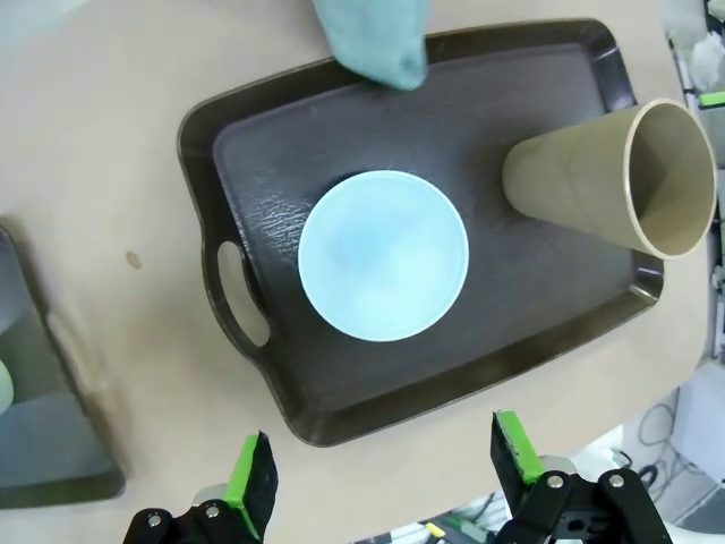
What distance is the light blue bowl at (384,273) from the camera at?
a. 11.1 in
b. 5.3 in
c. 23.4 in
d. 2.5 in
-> a
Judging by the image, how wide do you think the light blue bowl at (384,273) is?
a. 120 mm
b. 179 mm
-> a
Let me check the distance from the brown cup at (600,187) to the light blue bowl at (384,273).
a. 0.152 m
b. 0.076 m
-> a
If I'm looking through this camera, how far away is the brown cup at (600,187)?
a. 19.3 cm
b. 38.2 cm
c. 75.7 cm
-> a
